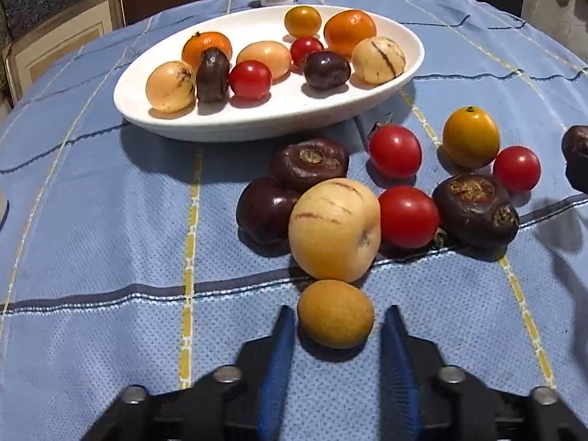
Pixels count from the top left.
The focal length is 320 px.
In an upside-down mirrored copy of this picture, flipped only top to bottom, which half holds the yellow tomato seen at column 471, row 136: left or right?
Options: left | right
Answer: right
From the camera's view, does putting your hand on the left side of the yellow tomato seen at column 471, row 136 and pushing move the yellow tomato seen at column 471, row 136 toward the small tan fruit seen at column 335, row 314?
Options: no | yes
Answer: no
